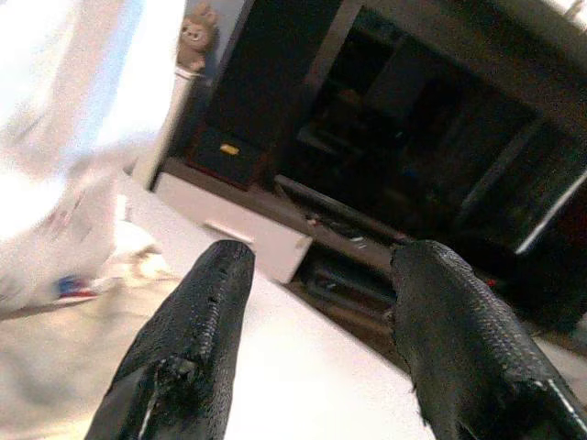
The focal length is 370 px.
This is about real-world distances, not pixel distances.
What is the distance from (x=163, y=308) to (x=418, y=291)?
56 millimetres

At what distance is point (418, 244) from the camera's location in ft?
0.307

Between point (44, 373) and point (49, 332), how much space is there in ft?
0.120

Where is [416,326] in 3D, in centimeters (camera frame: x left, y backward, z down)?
(-2.8, -8.5, 2.5)

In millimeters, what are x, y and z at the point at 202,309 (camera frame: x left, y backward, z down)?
(17, -66, 17)

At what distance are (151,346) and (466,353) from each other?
0.175ft

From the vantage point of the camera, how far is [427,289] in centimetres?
8.2

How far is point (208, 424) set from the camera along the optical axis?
2.49 inches

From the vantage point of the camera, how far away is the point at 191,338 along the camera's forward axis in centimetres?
6.0

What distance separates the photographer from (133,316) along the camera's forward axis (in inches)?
13.05

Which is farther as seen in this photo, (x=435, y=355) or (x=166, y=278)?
(x=166, y=278)

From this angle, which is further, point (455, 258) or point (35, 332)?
point (35, 332)

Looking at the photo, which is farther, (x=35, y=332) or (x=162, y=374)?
(x=35, y=332)

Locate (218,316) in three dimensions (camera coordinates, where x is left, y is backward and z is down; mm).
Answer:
(14, -67, 18)

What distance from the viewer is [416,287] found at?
8.7cm

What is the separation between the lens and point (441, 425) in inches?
2.72

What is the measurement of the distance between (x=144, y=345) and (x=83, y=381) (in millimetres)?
253

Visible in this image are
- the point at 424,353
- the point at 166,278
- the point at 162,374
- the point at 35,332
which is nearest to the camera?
the point at 162,374

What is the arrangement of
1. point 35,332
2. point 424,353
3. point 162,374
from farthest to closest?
point 35,332
point 424,353
point 162,374

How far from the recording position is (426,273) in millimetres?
83

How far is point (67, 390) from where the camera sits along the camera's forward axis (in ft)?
0.822

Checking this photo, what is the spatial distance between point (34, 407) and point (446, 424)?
26.4 cm
